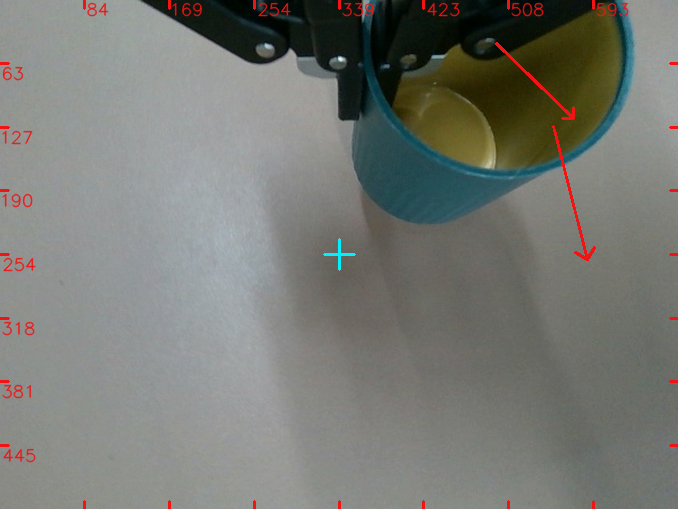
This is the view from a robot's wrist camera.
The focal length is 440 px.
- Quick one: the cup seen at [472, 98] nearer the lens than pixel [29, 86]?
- Yes
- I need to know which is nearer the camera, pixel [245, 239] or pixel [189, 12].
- Pixel [189, 12]
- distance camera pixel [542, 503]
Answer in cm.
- 22.5 cm
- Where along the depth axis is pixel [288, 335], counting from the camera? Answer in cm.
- 22.9 cm
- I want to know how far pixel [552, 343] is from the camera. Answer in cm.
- 24.0 cm
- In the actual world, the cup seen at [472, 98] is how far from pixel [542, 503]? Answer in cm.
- 20.9 cm
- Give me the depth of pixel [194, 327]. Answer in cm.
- 22.6 cm
